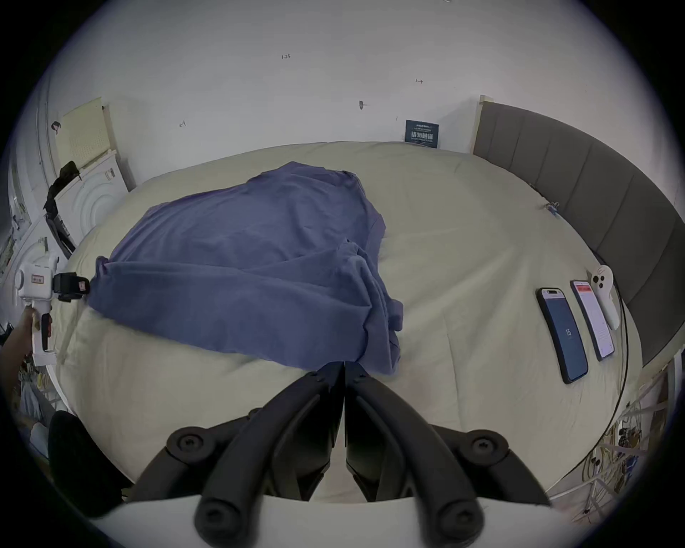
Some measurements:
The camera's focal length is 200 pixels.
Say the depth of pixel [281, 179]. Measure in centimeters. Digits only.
36.3
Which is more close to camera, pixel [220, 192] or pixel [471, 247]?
pixel [471, 247]
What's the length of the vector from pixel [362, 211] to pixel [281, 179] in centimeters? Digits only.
18.7
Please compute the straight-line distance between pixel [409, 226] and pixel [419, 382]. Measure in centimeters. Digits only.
23.0
